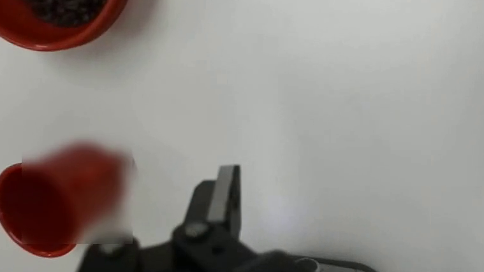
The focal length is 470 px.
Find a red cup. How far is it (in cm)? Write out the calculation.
Location: (38, 210)
Endpoints: (51, 155), (78, 238)
Size in the image = √((78 − 51)² + (238 − 155)²) = 87 px
Actual size ≈ 8.2 cm
Depth = focal length × actual size / size in the image = 470 × 8.2 / 87 = 44.3 cm
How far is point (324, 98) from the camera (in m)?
0.399
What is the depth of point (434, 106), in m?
0.377
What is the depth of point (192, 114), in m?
0.438
